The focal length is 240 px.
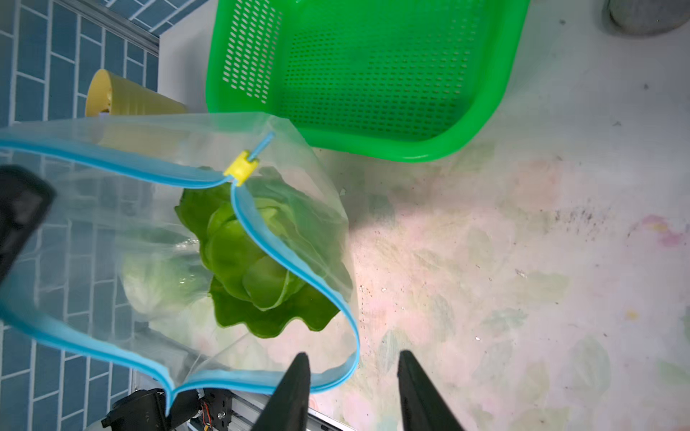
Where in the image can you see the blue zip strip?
(130, 166)

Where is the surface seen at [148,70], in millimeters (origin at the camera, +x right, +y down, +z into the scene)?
(-544, -390, 662)

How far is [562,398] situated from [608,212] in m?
0.163

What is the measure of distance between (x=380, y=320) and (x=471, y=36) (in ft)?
1.067

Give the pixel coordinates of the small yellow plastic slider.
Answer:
(241,168)

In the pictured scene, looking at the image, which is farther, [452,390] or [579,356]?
[452,390]

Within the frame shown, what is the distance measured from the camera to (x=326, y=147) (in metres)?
0.247

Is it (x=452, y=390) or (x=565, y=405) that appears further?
(x=452, y=390)

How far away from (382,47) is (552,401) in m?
0.409

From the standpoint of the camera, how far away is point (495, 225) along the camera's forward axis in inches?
9.99

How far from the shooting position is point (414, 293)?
0.292 meters

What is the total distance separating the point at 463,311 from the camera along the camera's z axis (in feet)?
0.872

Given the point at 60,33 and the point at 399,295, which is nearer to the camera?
the point at 399,295

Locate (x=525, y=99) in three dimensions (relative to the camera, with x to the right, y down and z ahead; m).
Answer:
(0.178, -0.117, 0.244)

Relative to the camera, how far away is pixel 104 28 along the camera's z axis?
58.6 cm

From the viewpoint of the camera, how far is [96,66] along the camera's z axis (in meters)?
0.576

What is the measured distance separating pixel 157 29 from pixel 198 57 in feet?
0.688

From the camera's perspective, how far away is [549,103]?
234 millimetres

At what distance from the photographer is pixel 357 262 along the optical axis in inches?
13.02
